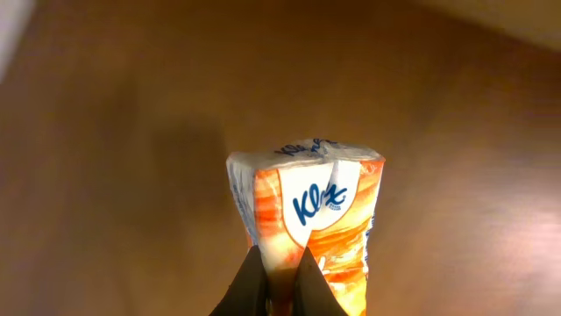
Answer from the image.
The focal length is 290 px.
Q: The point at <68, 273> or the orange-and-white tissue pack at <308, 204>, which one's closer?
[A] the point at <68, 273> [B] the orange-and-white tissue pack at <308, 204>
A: B
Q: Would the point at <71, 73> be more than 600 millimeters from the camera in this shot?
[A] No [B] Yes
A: A
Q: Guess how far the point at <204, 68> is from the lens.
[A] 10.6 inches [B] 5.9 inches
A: A
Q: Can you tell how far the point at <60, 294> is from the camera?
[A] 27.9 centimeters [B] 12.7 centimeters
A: A
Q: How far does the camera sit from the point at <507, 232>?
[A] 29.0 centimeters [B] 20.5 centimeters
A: B
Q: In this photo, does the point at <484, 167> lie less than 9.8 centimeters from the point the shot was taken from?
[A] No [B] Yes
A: A
